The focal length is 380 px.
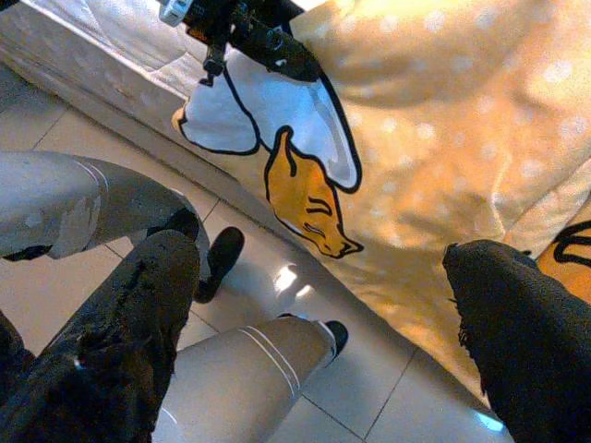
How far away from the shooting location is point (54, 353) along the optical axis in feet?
0.190

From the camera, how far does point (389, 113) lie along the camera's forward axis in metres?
0.264

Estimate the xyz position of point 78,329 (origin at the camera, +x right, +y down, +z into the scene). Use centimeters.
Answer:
(-3.5, 1.8, 6.1)

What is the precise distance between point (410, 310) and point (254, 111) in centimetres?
28.8

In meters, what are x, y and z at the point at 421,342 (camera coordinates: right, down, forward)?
(0.157, 0.153, 0.460)

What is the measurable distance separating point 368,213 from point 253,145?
5.08 inches

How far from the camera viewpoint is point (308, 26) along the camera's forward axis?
25.6cm

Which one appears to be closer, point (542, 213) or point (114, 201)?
point (542, 213)

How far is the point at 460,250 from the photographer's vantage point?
99mm

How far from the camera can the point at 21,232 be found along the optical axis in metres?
0.295

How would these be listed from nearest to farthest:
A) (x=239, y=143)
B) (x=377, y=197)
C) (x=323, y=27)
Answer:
(x=323, y=27), (x=377, y=197), (x=239, y=143)

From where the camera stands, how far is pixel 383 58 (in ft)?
0.802

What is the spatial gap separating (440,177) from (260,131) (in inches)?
6.40

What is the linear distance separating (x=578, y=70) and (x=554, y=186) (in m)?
0.067

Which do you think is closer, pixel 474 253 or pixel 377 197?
pixel 474 253

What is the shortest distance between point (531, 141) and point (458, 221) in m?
0.067

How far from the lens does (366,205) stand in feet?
1.058

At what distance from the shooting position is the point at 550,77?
20.3cm

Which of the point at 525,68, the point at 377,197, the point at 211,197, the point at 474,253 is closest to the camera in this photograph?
the point at 474,253

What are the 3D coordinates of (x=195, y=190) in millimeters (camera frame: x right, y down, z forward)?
(-230, -66, 877)

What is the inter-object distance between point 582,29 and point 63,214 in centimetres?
38.4

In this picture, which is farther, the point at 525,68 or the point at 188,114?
the point at 188,114

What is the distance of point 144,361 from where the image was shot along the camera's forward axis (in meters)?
0.066
